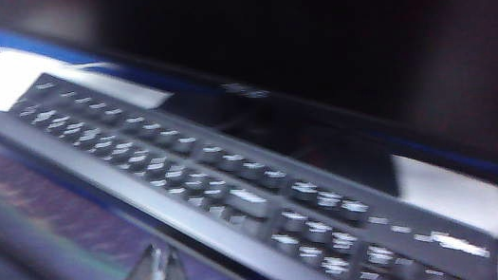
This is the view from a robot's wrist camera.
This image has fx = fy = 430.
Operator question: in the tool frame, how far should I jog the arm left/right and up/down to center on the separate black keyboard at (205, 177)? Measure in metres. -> 0.01 m right, 0.18 m down.
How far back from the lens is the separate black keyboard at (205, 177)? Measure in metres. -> About 0.37 m.
